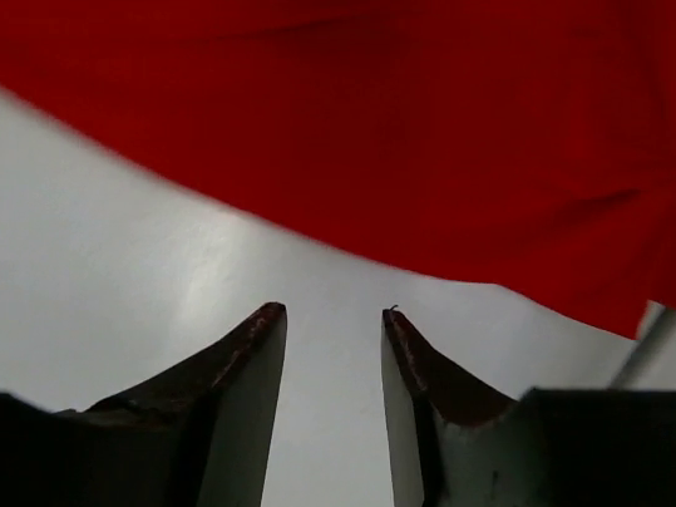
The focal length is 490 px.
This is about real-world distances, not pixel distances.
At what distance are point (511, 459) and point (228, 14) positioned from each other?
0.804 ft

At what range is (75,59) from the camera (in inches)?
9.31

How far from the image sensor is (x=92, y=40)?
23.5 cm

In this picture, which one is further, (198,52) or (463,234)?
(463,234)

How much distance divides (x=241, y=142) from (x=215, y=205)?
3.7 cm

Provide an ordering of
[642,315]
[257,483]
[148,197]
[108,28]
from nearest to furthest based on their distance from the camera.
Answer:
[257,483] → [108,28] → [148,197] → [642,315]

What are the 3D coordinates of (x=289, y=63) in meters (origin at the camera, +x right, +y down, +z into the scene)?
(-0.024, -0.094, 0.246)

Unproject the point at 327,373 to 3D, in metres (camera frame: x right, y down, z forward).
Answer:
(-0.006, 0.075, 0.305)

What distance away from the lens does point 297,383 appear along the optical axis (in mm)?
306

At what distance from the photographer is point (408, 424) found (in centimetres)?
7.8

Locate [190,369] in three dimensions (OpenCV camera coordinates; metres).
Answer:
(-0.028, 0.022, 0.095)

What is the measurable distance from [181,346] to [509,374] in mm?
209

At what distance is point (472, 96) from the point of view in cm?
25.9

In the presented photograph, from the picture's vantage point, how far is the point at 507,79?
25.8 centimetres

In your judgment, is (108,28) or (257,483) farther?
(108,28)

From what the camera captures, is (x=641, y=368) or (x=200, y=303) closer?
(x=200, y=303)

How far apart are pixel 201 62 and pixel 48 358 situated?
0.188 meters

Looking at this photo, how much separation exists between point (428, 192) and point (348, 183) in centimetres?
4.5

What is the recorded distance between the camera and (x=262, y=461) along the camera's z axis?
124mm

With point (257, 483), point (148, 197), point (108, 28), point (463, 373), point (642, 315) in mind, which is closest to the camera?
point (463, 373)

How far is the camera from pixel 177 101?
24.7 cm

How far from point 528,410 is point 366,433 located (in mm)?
306

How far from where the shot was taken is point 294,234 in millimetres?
275
